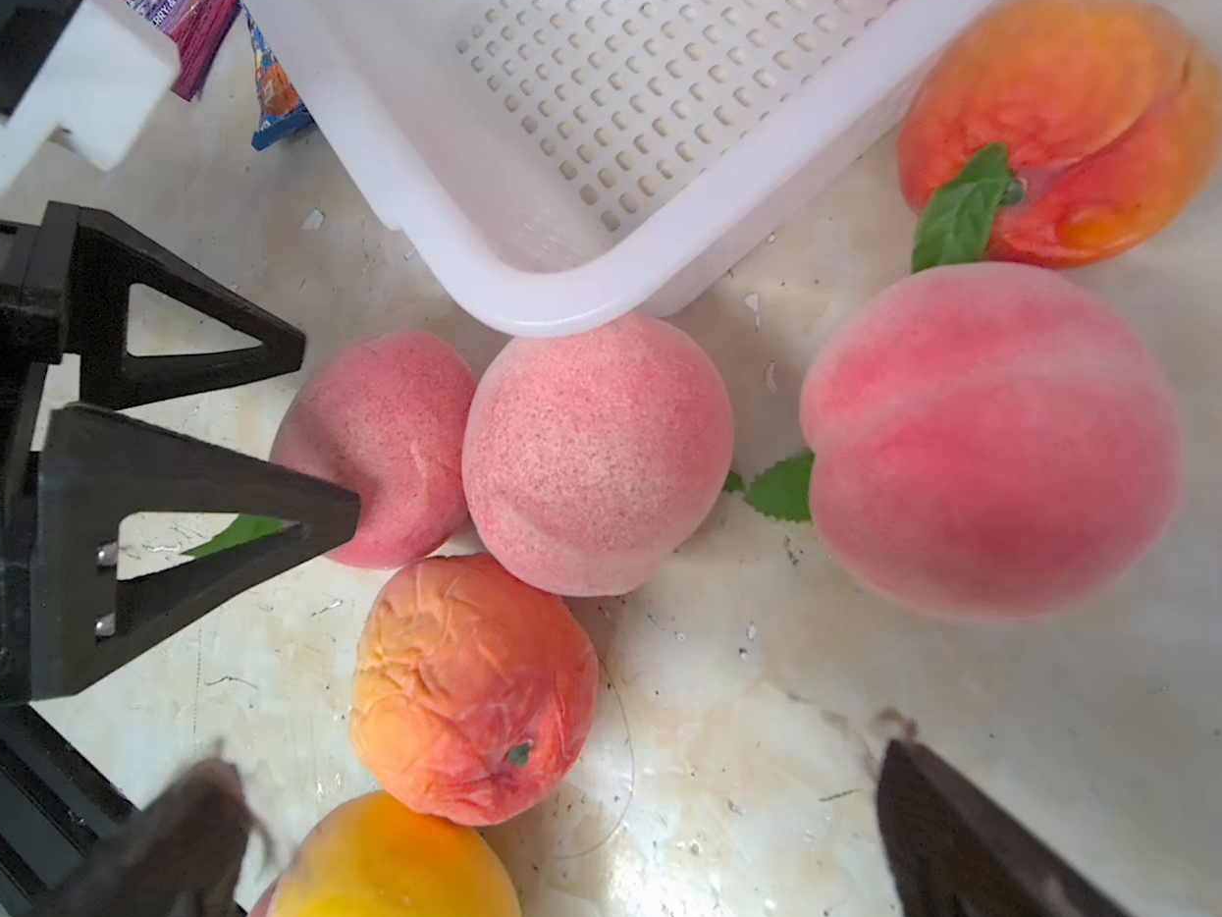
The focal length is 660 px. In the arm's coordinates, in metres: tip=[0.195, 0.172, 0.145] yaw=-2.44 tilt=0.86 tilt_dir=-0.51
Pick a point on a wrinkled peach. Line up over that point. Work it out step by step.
Wrinkled peach: pixel (473, 682)
Going straight down, the gripper lands at: (719, 717)
Error right in the image: about -0.054 m
Error up in the image: about 0.010 m
Image right, in the arm's axes = (cos(yaw), sin(yaw)) = (cos(-2.44), sin(-2.44)) = (-0.764, -0.645)
Image up, in the arm's axes = (-sin(yaw), cos(yaw)) = (0.645, -0.764)
Move = error right * image right + error up * image up = -0.054 * (-0.764, -0.645) + 0.010 * (0.645, -0.764) = (0.048, 0.027) m
New position = tip + move = (0.195, 0.172) + (0.048, 0.027) = (0.243, 0.199) m
Length of the move = sqrt(0.048^2 + 0.027^2) = 0.055 m
Already lined up (within 0.02 m)? 0.055 >= 0.02, so no
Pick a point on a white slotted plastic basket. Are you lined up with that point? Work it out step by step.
White slotted plastic basket: pixel (584, 48)
Going straight down, the gripper lands at: (719, 717)
Error right in the image: about -0.039 m
Error up in the image: about 0.253 m
Image right, in the arm's axes = (cos(yaw), sin(yaw)) = (cos(-2.44), sin(-2.44)) = (-0.764, -0.645)
Image up, in the arm's axes = (-sin(yaw), cos(yaw)) = (0.645, -0.764)
Move = error right * image right + error up * image up = -0.039 * (-0.764, -0.645) + 0.253 * (0.645, -0.764) = (0.193, -0.168) m
New position = tip + move = (0.195, 0.172) + (0.193, -0.168) = (0.388, 0.004) m
Length of the move = sqrt(0.193^2 + (-0.168)^2) = 0.256 m
Lined up (within 0.02 m)? 0.256 >= 0.02, so no
